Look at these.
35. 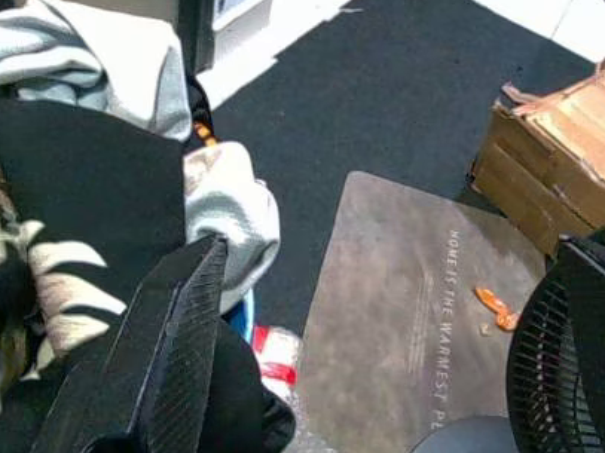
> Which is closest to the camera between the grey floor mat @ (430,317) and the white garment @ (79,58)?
the white garment
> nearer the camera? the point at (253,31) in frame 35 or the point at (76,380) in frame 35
the point at (76,380) in frame 35
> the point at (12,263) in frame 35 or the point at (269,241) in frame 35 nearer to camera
the point at (12,263) in frame 35
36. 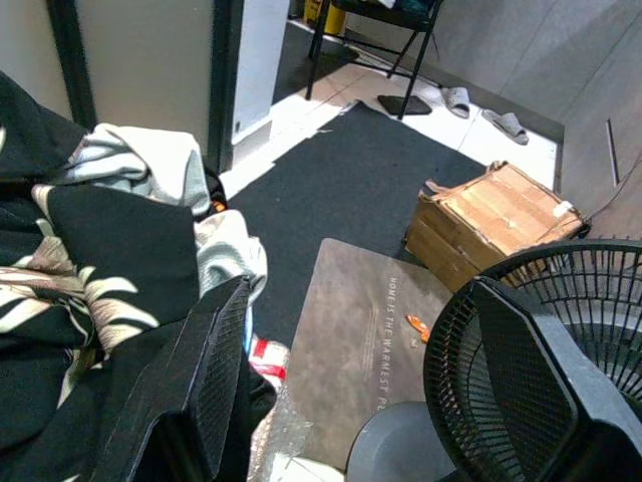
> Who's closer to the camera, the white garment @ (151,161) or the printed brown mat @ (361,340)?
the white garment
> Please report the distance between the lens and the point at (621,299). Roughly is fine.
357 millimetres
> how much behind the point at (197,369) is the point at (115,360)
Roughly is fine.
100 millimetres
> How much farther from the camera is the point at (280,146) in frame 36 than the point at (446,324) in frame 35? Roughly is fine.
373 millimetres
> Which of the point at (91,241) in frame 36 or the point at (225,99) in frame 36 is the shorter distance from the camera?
the point at (91,241) in frame 36
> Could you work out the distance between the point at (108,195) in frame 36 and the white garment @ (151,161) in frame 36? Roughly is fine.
70 millimetres
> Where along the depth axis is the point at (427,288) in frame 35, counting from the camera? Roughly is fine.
927 millimetres
